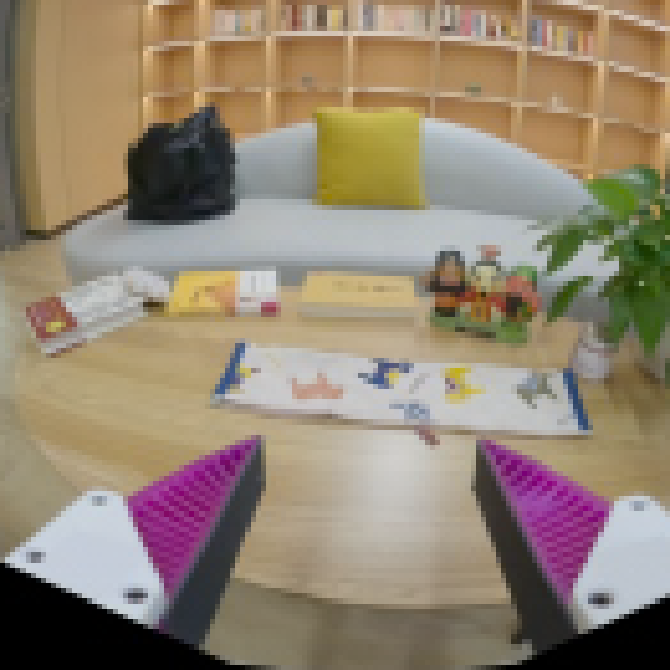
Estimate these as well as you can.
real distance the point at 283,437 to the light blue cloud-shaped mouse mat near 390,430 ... Light blue cloud-shaped mouse mat not found.
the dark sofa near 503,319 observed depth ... Not found.
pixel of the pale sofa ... 314,217
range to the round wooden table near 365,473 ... 1.6 ft.
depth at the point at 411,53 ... 8.4 ft.
